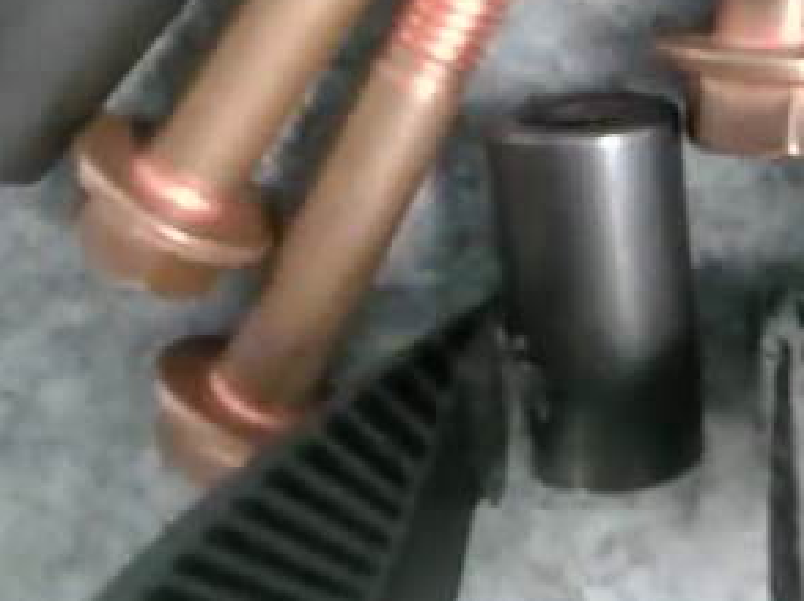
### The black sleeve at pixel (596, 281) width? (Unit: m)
0.018 meters

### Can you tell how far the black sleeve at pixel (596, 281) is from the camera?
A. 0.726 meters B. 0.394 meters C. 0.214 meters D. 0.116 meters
D. 0.116 meters

